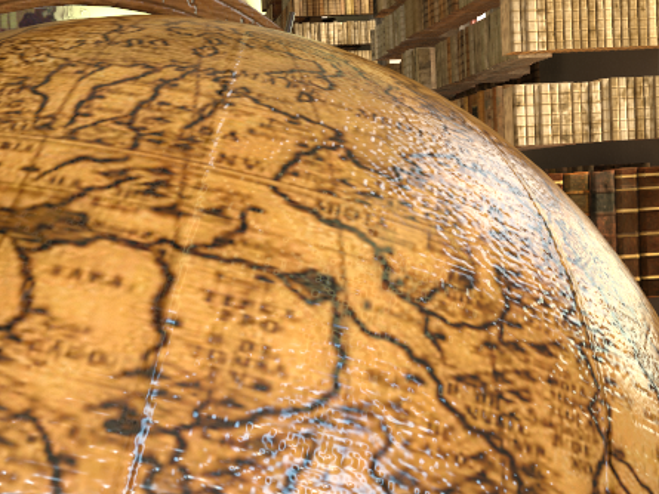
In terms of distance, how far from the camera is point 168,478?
2.14ft

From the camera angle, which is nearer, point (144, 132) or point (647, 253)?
point (144, 132)

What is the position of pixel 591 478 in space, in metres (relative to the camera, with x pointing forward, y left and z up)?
(0.76, -0.15, -0.13)

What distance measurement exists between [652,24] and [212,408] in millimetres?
5664

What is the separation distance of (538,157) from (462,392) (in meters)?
8.00

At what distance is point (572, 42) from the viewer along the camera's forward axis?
5.98 m

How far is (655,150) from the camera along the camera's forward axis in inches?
263

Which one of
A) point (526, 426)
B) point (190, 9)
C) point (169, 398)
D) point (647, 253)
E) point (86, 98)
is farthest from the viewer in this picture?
point (647, 253)

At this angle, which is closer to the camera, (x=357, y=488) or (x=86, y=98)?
(x=357, y=488)

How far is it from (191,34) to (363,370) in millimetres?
310

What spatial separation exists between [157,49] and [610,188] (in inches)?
207

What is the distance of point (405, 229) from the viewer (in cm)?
77

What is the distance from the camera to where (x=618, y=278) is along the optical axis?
91 centimetres

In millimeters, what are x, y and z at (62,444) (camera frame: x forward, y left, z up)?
(654, 134, -100)

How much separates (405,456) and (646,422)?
20cm

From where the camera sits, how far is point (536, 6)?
5944 millimetres

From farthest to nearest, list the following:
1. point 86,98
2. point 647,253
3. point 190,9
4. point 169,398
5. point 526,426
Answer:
point 647,253, point 190,9, point 86,98, point 526,426, point 169,398

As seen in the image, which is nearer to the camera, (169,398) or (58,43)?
(169,398)

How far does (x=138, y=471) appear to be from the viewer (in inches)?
25.7

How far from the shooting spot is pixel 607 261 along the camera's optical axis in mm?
919

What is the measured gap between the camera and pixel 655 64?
663 centimetres

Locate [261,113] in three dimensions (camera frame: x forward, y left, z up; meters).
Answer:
(0.81, 0.04, 0.08)

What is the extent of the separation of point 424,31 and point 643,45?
7.04ft
